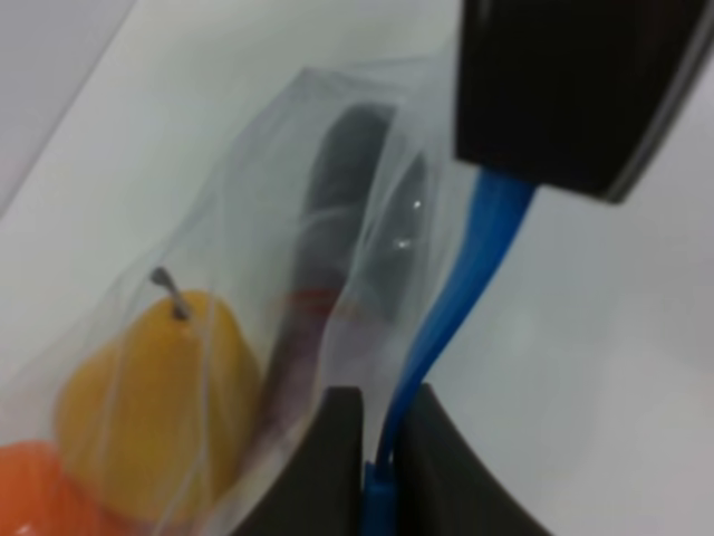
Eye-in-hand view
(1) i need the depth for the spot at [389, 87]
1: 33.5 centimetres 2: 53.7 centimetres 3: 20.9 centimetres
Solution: 1
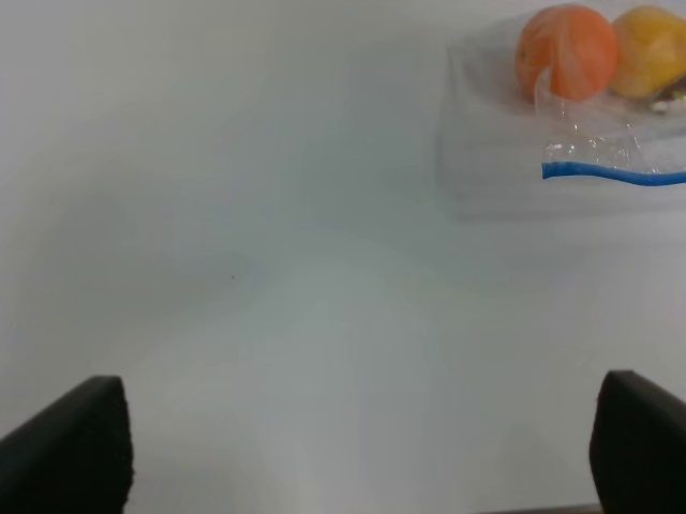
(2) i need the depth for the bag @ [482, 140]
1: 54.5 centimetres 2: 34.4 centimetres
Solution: 1
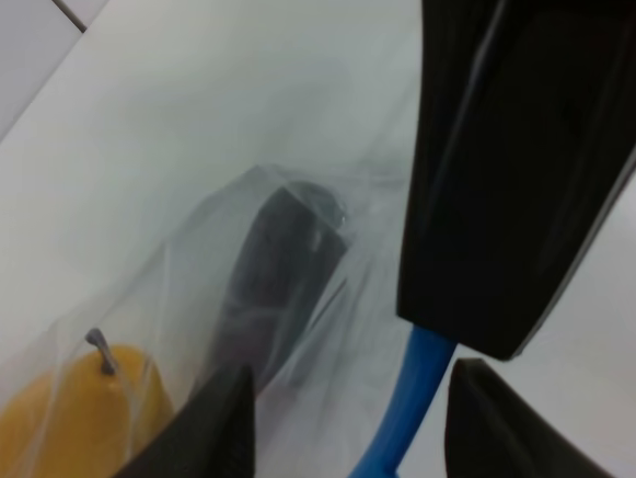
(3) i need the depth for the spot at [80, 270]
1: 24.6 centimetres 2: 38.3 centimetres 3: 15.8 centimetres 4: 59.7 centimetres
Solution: 2
